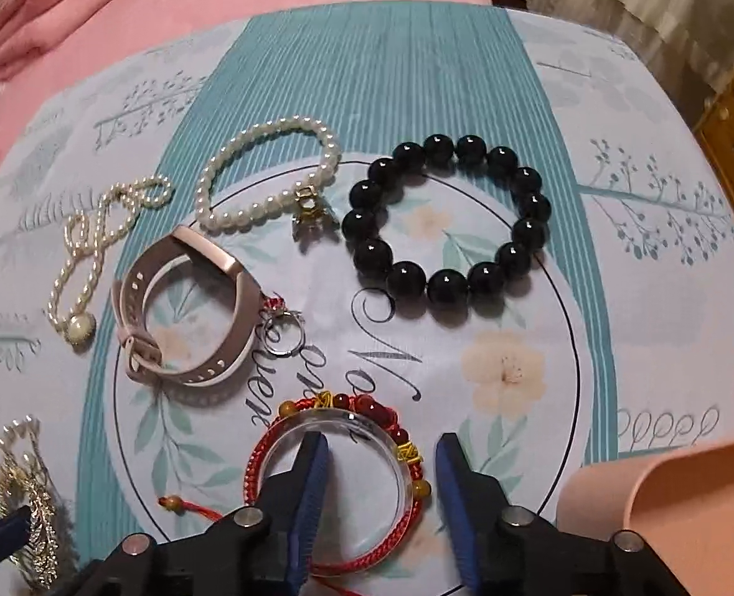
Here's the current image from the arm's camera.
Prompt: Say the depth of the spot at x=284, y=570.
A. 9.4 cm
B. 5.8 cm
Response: B

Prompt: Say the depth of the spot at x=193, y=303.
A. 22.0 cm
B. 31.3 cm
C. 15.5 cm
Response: C

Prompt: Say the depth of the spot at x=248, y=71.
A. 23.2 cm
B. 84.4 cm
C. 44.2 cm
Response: A

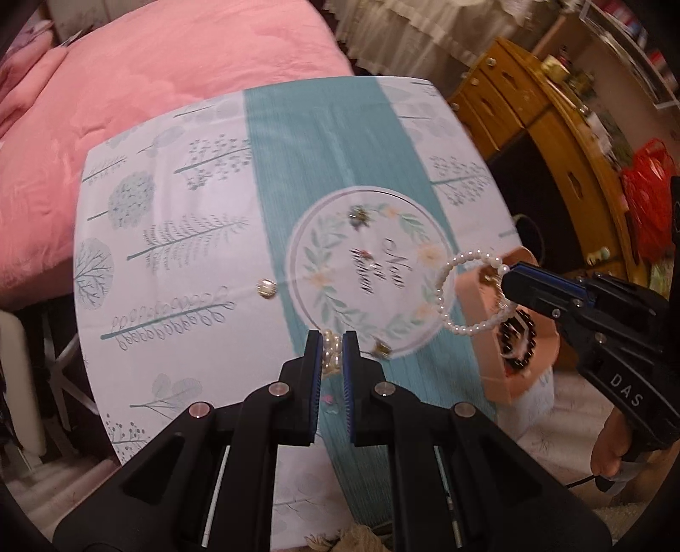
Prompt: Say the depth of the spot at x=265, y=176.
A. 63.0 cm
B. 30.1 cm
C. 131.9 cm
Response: B

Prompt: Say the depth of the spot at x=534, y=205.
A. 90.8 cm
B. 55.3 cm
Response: A

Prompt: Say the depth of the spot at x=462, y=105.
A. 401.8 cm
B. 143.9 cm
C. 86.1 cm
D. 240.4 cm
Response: C

